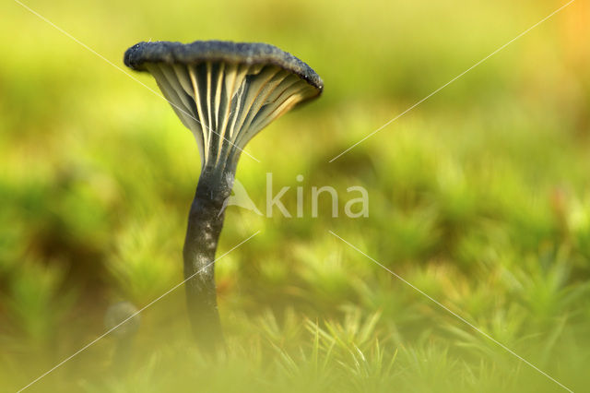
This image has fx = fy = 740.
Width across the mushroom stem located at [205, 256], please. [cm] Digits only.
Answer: 0.3
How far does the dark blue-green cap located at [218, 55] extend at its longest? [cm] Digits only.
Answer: 1.8
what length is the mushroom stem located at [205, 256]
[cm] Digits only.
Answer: 1.9
